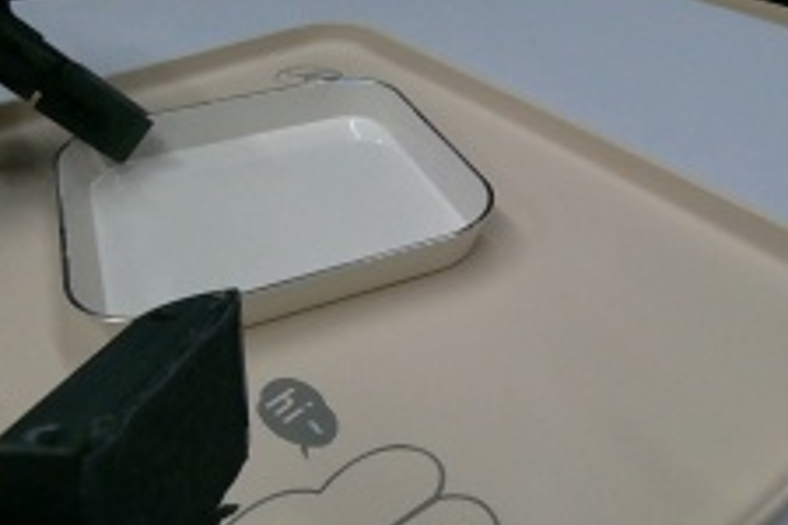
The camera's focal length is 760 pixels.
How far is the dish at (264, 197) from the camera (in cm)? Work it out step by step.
Real size ≈ 15.8 cm
Opposite edges: (65, 250), (465, 161)
Apparent size = √((465 − 65)² + (250 − 161)²) = 410 px
Distance from the camera = focal length × real size ÷ apparent size = 760 × 15.8 ÷ 410 = 29.3 cm
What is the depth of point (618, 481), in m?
0.205
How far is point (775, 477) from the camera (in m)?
0.204
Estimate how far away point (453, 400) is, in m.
0.229
